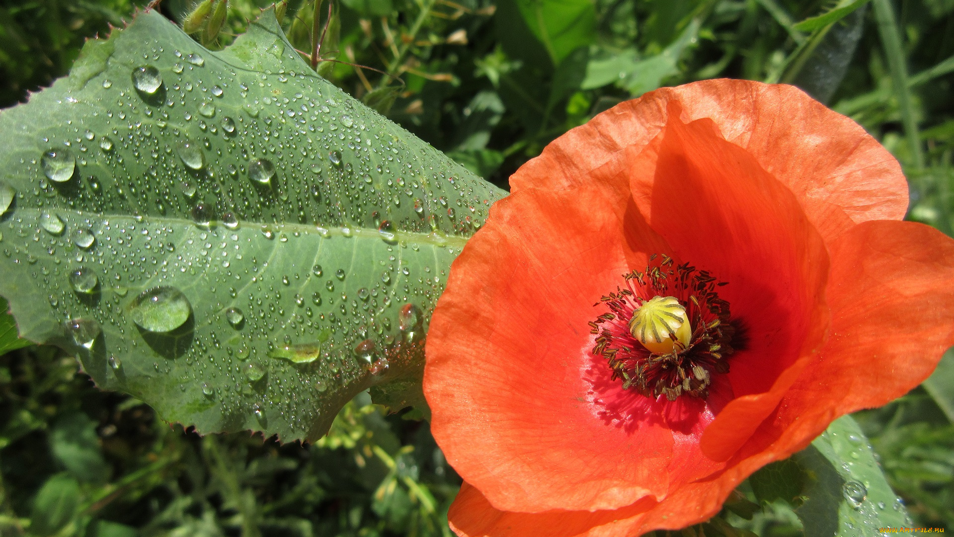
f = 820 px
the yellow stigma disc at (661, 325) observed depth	11 centimeters
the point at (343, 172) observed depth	11 centimeters
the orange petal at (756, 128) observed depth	11 centimeters
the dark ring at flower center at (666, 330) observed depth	12 centimeters
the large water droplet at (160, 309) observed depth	10 centimeters
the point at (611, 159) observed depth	11 centimeters
